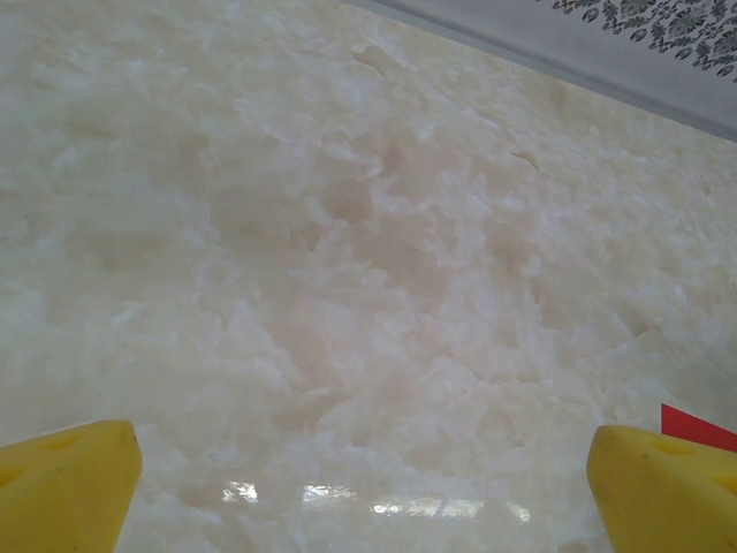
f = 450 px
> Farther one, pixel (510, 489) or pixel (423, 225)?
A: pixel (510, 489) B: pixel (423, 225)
B
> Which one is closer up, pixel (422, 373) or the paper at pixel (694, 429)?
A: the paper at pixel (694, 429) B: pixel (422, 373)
B
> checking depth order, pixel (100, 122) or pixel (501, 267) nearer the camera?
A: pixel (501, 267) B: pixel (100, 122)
B
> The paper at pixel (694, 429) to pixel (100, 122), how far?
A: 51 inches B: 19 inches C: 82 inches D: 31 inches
B
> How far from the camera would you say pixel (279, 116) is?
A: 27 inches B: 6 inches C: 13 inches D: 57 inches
C
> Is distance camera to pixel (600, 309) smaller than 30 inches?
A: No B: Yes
B
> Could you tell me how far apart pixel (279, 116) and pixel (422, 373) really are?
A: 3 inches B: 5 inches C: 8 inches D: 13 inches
C
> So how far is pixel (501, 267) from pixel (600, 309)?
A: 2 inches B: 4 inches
B
